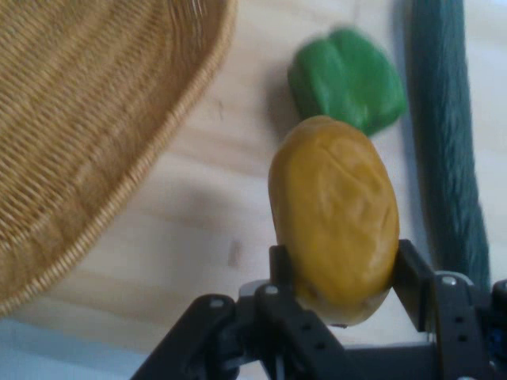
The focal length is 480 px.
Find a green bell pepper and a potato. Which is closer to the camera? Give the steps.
Green bell pepper: at (348, 79), depth: about 32.5 cm
Potato: at (337, 218), depth: about 16.6 cm
Comparison: 16.6 < 32.5
Closer: potato
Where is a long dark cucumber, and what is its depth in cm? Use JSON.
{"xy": [447, 134], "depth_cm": 34.7}
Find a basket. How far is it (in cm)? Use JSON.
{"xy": [88, 127], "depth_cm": 34.0}
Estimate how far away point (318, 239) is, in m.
0.164
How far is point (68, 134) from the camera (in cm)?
33.7
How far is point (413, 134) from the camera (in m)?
0.368
